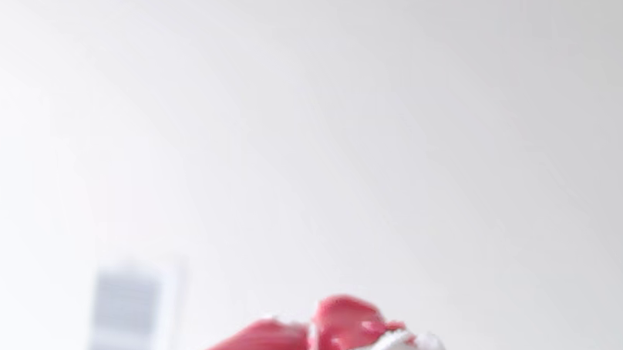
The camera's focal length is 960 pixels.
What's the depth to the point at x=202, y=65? 1211 mm
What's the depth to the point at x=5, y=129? 1187 mm
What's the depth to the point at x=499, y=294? 1235 mm
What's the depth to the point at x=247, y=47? 1216 mm
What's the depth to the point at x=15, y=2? 1192 mm
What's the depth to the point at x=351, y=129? 1224 mm
